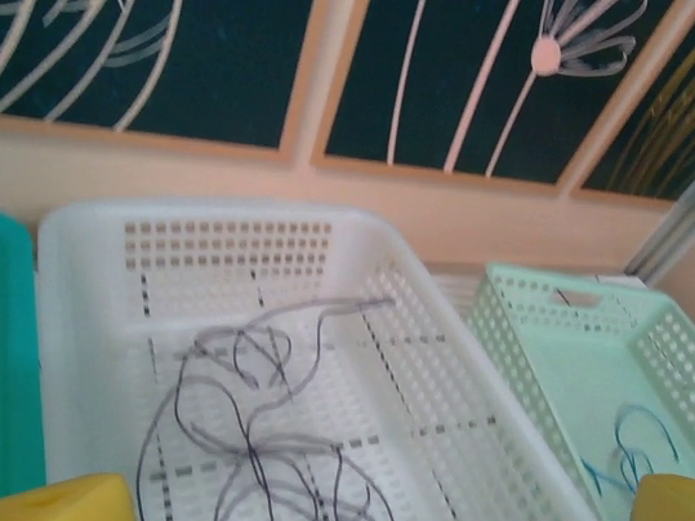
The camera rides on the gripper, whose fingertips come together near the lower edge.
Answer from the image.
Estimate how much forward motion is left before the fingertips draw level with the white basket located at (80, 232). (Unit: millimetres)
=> 252 mm
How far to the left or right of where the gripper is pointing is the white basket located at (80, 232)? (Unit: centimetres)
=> left 19.7 cm
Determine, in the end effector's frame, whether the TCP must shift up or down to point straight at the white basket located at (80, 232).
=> down
